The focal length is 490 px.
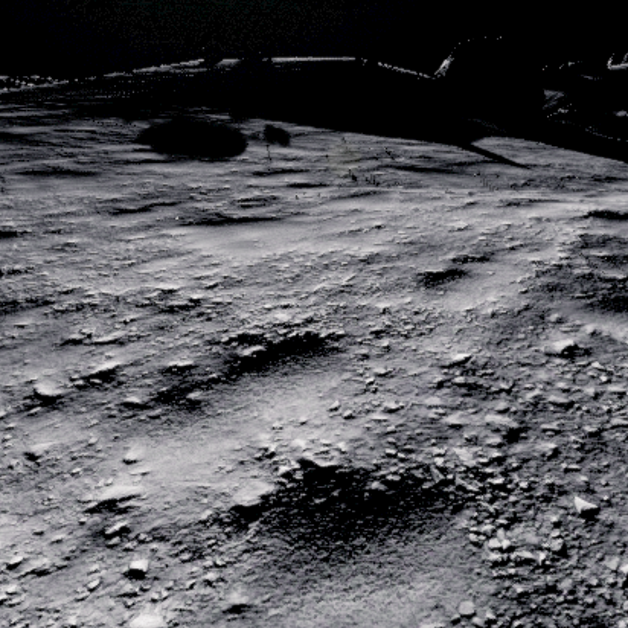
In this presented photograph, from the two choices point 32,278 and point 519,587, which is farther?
point 32,278

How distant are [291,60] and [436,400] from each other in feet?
72.7

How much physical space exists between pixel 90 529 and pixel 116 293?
7.12 ft

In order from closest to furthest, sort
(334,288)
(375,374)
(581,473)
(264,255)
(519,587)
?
(519,587), (581,473), (375,374), (334,288), (264,255)

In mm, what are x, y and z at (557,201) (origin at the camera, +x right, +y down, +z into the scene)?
(2762, -1275, 5115)

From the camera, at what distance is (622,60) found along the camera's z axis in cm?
6744

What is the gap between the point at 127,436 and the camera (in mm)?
2130

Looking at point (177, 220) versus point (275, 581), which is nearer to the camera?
point (275, 581)

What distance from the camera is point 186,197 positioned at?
6476 mm

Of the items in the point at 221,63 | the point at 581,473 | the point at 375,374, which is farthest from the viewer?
the point at 221,63

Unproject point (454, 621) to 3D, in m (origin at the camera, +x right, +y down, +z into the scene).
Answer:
(0.38, 0.79, 1.33)

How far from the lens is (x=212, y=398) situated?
2296mm

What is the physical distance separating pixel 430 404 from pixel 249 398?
79 cm

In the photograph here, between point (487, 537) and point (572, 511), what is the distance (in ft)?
1.03

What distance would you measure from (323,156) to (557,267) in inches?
257

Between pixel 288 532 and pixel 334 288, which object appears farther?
pixel 334 288

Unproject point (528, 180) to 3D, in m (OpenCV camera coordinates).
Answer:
(3.57, -2.23, 7.54)

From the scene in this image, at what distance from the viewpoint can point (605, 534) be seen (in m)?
1.49

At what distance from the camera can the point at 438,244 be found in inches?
155

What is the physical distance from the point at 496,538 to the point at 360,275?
7.22 ft

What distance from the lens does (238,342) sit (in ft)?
9.03

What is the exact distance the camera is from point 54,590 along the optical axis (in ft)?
5.08

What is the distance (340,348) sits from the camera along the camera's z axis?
2.56 m
